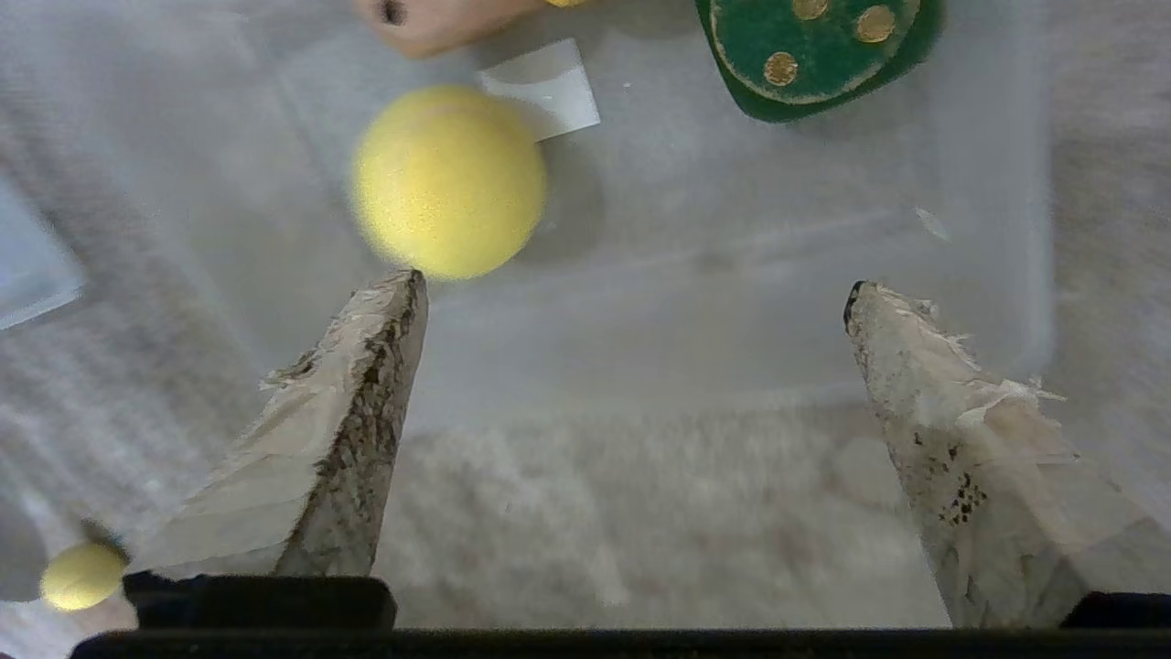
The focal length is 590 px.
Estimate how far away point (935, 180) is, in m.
0.202
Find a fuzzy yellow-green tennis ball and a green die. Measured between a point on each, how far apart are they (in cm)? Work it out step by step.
Fuzzy yellow-green tennis ball: at (449, 167), depth ~ 19.5 cm
Green die: at (807, 51), depth ~ 14.9 cm
Difference across the image ~ 10.2 cm
Depth difference = 19.5 - 14.9 = 4.6 cm
Distance = sqrt(difference across the image**2 + depth difference**2) = sqrt(10.2**2 + 4.6**2) = 11.2 cm
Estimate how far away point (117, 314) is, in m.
0.410
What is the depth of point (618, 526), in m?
0.344
